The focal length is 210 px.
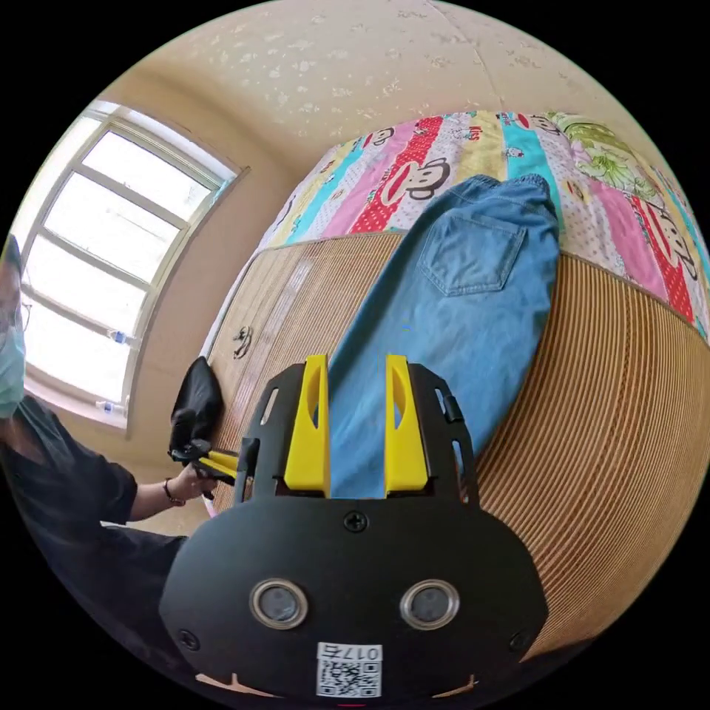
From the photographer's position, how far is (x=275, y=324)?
49.2cm

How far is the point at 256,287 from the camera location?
0.640 meters

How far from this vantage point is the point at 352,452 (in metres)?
0.278

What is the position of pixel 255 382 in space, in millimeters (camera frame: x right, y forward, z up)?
(-243, 474, -51)

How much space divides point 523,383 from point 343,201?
64.8cm

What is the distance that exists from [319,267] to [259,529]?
0.502 metres

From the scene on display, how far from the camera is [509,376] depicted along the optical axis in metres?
0.189

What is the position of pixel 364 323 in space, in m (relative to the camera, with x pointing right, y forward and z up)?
(0.016, 0.314, 0.058)

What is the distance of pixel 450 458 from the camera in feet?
0.211

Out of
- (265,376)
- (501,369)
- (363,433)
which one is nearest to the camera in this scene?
(501,369)

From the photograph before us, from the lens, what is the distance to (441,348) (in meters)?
0.245

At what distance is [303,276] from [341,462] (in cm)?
42.4

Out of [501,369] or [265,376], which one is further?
[265,376]

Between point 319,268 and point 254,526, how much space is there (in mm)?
497

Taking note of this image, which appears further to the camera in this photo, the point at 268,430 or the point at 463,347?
the point at 463,347

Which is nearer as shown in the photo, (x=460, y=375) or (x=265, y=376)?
(x=460, y=375)

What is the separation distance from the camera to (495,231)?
0.228 m

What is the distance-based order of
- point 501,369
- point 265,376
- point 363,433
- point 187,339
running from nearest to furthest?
point 501,369 < point 363,433 < point 265,376 < point 187,339

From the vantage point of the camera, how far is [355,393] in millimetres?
303

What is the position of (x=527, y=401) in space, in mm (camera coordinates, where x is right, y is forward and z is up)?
(194, 182, -45)

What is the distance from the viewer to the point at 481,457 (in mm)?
194

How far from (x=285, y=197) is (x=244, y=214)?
32.8 cm

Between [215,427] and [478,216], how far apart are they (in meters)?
0.813
